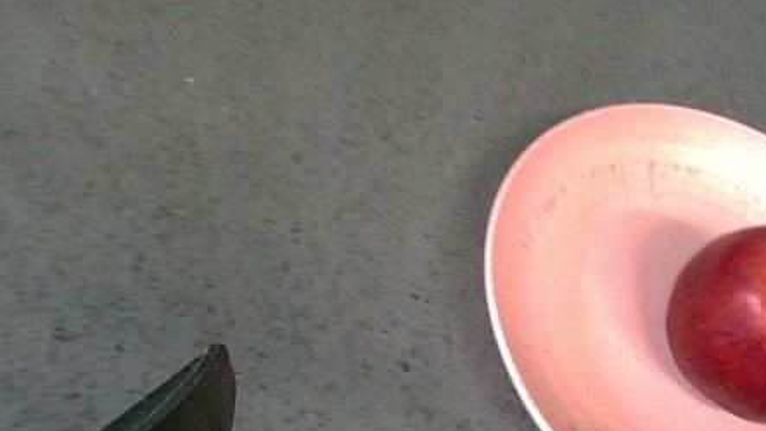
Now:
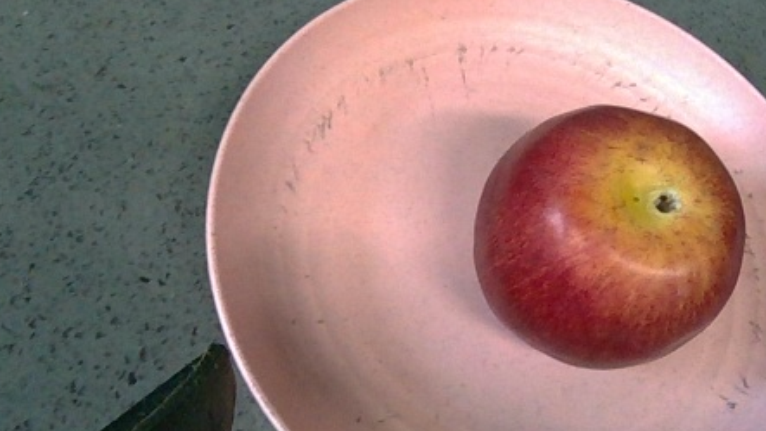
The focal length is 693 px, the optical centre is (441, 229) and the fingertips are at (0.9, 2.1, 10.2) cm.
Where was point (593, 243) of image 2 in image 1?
out of view
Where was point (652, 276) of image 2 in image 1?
out of view
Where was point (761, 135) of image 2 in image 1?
out of view
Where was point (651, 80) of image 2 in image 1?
out of view
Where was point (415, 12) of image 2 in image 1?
[622, 131]
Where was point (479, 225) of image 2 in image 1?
[678, 297]
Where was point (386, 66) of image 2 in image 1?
[595, 168]
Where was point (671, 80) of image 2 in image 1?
out of view
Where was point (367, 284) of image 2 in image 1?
[579, 330]
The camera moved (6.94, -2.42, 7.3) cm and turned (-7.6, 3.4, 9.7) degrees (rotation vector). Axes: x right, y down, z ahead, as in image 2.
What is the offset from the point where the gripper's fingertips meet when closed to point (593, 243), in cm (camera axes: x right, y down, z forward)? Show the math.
In image 1: out of view, so can't triangulate
Depth by eye: about 18.3 cm
Right of the camera = (x - centre x) * depth / focal length = (593 - 441) * 18.3 / 693 = 4.0 cm
Down from the camera = (y - centre y) * depth / focal length = (243 - 229) * 18.3 / 693 = 0.4 cm
From the fingertips = (right, down, depth) - fingertips = (4.0, 0.4, 18.3) - (0.9, 2.1, 10.2) = (3.1, -1.7, 8.1) cm
Between the fingers? no
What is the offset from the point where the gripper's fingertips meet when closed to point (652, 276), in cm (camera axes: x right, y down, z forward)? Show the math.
In image 1: out of view, so can't triangulate
Depth by eye: about 18.3 cm
Right of the camera = (x - centre x) * depth / focal length = (652 - 441) * 18.3 / 693 = 5.6 cm
Down from the camera = (y - centre y) * depth / focal length = (276 - 229) * 18.3 / 693 = 1.2 cm
From the fingertips = (right, down, depth) - fingertips = (5.6, 1.2, 18.3) - (0.9, 2.1, 10.2) = (4.7, -0.9, 8.1) cm
Between the fingers? no
